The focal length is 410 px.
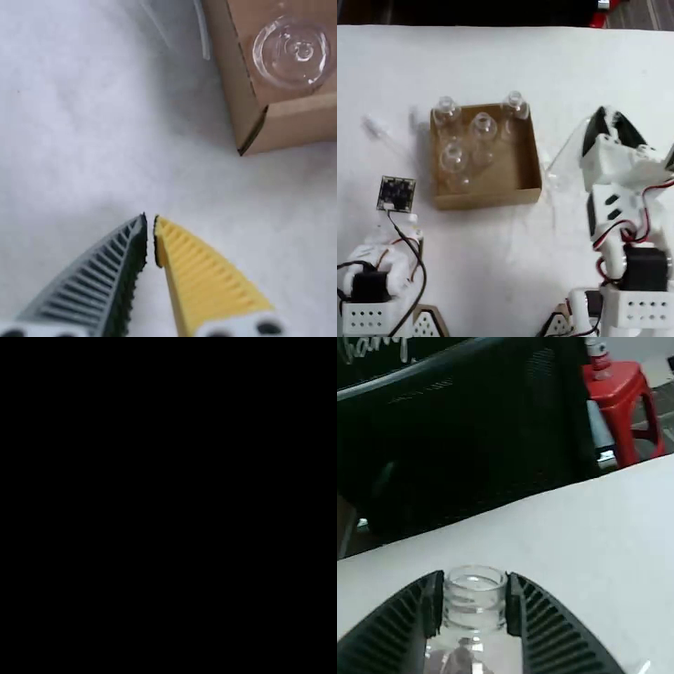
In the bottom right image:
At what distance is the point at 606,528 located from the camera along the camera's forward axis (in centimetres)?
46.5

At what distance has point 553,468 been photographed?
2.387 feet

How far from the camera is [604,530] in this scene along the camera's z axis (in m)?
0.46

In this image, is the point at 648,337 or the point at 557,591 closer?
the point at 557,591

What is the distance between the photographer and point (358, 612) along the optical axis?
1.530 feet

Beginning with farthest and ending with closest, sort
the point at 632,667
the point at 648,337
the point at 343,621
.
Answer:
1. the point at 648,337
2. the point at 343,621
3. the point at 632,667

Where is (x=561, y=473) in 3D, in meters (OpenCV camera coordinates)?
(0.098, -0.056, 0.740)

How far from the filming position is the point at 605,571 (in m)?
0.42

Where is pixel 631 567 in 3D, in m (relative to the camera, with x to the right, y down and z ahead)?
(0.123, 0.061, 0.410)

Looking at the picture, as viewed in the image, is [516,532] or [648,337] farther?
[648,337]

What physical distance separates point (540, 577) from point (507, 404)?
11.74 inches

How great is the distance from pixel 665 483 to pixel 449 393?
309 millimetres

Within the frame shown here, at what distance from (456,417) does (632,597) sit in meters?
0.38

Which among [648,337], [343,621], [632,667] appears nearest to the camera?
[632,667]

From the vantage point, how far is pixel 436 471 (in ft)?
2.30

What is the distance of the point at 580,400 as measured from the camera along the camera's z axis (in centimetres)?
66.0

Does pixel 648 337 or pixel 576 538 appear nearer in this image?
pixel 576 538

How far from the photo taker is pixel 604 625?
1.203 ft

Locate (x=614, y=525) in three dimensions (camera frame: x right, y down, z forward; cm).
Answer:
(12.0, 2.2, 46.3)

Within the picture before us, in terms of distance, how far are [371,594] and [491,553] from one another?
153 millimetres

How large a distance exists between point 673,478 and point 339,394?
44.0 cm

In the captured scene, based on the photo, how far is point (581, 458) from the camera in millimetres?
729

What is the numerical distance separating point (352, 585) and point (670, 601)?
36.4cm
